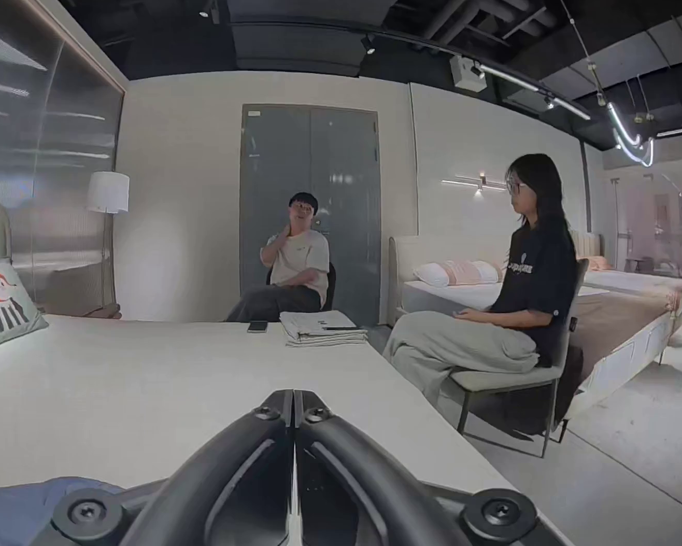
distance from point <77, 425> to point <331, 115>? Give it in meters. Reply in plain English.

The vector from point <77, 425> to point <331, 115> has a length of 3.20 meters.

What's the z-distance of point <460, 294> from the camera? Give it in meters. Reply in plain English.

The z-distance from the camera to point <460, 294> is 2.20 meters.

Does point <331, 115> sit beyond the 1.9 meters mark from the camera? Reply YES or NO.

YES

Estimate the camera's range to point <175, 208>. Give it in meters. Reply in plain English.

In camera coordinates, point <175, 208> has a depth of 2.54 meters.

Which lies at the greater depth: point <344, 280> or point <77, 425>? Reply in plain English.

Measured from the camera, the farther of point <344, 280> and point <77, 425> is point <344, 280>.

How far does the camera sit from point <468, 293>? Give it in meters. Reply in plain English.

The distance from the camera to point <468, 293> is 2.24 meters.

